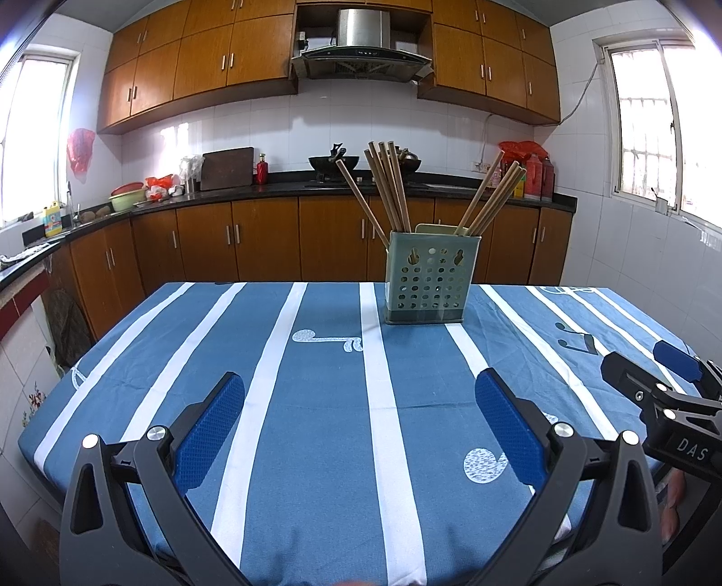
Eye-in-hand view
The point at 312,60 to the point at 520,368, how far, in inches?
Somewhere around 70.8 in.
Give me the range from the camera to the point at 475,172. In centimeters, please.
It's roughly 194.0 cm from the lens.
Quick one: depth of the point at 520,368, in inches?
Its depth is about 12.4 in.
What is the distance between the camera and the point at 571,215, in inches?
Looks like 61.5 in.
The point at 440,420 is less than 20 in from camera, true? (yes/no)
Yes
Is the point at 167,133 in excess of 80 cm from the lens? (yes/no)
Yes
